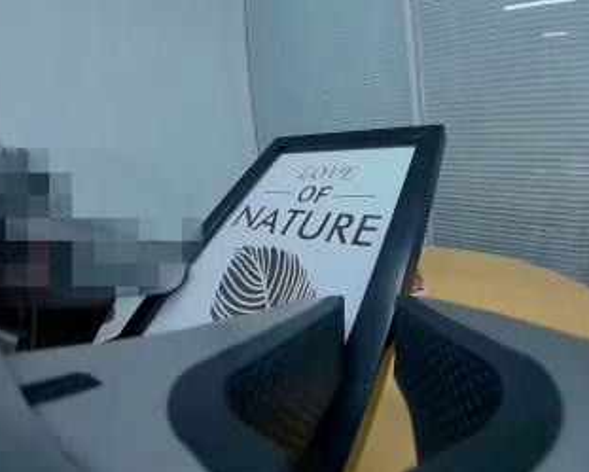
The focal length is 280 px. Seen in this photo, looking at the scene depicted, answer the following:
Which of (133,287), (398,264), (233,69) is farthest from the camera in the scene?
(233,69)

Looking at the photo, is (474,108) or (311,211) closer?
(311,211)

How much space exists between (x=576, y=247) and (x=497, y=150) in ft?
1.47

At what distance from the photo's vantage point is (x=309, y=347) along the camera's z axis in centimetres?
9.7

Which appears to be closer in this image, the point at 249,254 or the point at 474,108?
the point at 249,254

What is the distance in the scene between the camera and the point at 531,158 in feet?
2.31

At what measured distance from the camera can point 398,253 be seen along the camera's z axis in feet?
0.41

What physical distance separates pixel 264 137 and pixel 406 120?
0.96 m

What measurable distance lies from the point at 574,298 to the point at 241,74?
1.93 m

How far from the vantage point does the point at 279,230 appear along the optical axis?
0.17m

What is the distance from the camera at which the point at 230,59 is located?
1666mm

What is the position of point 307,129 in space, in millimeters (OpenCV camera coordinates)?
(55, -539, 1413)

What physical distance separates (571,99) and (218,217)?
3.267 feet

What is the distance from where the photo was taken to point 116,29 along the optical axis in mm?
1255

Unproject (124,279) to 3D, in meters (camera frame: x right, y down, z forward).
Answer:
(-0.091, 0.026, 0.154)

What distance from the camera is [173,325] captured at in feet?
0.55

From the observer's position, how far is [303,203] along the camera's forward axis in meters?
0.17

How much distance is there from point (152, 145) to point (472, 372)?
5.899 ft

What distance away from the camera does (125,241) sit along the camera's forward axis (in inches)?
5.99

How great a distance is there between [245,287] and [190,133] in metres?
1.74

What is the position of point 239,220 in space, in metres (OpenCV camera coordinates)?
(-0.037, -0.009, 0.197)

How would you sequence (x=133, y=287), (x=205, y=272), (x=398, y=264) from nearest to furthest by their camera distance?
(x=398, y=264), (x=133, y=287), (x=205, y=272)

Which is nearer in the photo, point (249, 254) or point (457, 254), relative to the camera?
point (249, 254)
